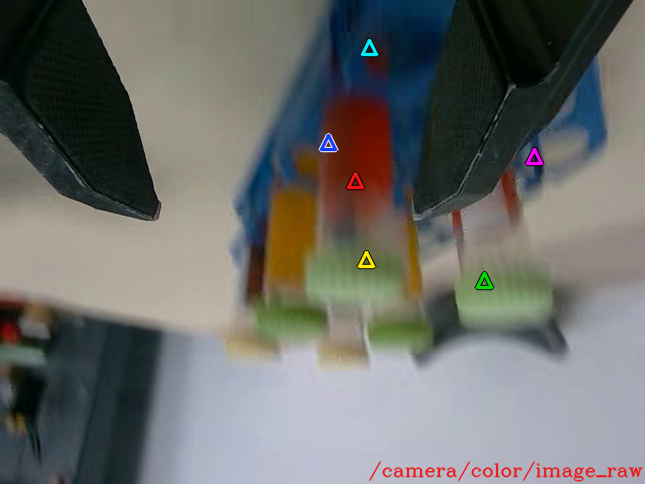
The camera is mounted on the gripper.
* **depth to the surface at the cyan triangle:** 14 cm.
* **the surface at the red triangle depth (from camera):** 15 cm.
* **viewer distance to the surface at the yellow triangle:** 13 cm.
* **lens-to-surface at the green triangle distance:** 15 cm.
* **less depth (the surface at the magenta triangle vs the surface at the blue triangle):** The surface at the blue triangle.
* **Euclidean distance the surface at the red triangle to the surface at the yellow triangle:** 3 cm.
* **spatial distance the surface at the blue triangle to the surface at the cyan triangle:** 4 cm.
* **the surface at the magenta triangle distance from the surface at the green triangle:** 8 cm.
